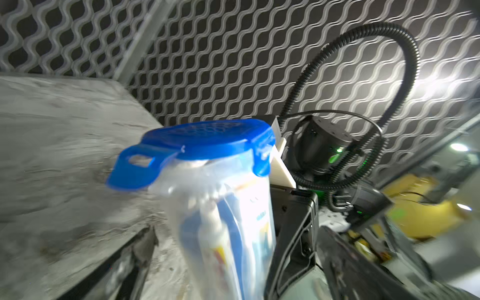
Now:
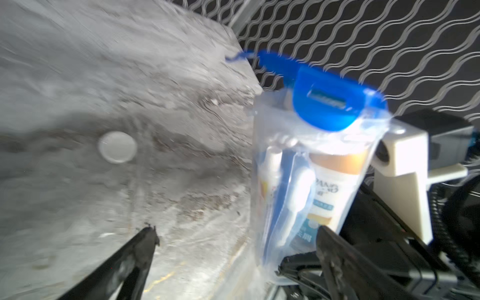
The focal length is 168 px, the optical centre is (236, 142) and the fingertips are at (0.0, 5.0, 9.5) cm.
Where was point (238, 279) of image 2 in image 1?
out of view
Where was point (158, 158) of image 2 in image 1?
[53, 271]
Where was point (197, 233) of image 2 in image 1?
out of view
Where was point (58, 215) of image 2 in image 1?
out of view
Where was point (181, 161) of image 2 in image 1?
[89, 256]
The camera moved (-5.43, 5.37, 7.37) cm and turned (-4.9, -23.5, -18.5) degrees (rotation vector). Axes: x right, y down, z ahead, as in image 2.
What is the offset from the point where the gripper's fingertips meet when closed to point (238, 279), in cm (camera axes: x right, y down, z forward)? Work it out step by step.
Same point in image 1: out of view, so can't triangulate
Depth ≈ 29.6 cm
Right of the camera ≈ 0.3 cm
Down from the camera ≈ 22.8 cm
From the fingertips = (right, down, depth) - fingertips = (0.3, 22.8, 29.6) - (0.0, 5.0, 9.5) = (0.3, 17.8, 20.1) cm
Is that point where the fingertips would close? no
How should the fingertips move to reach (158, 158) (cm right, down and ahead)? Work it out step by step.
Same point in image 1: (53, 271)
Lens distortion: small, but non-square pixels can throw off triangulation
Depth ≈ 28.4 cm
Right of the camera = (x - centre x) · depth / focal length = (158 - 236) · 28.4 / 168 = -13.2 cm
Down from the camera = (y - centre y) · depth / focal length = (158 - 142) · 28.4 / 168 = 2.7 cm
From the fingertips = (right, down, depth) - fingertips = (-13.2, 2.7, 28.4) - (0.0, 5.0, 9.5) = (-13.2, -2.3, 18.9) cm
Is that point where the fingertips would close? no
